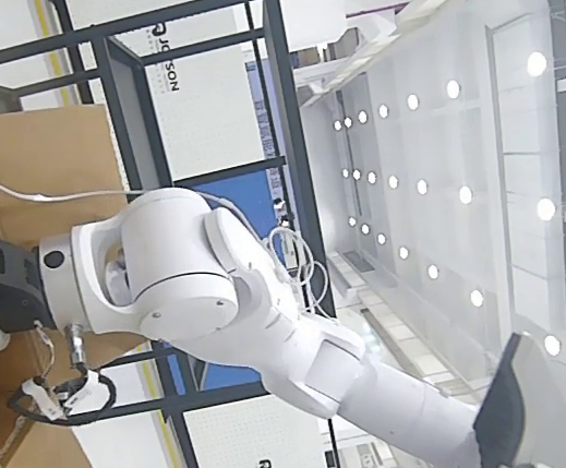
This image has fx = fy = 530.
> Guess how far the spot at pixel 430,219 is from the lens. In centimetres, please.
Roughly 745.1 centimetres.
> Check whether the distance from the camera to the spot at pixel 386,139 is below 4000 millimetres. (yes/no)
No.
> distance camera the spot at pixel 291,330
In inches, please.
17.1 inches from the camera.
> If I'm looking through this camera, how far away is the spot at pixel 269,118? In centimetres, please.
314.5 centimetres.
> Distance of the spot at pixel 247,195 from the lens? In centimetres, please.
Approximately 317.5 centimetres.
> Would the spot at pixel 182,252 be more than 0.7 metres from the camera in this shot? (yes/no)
No.
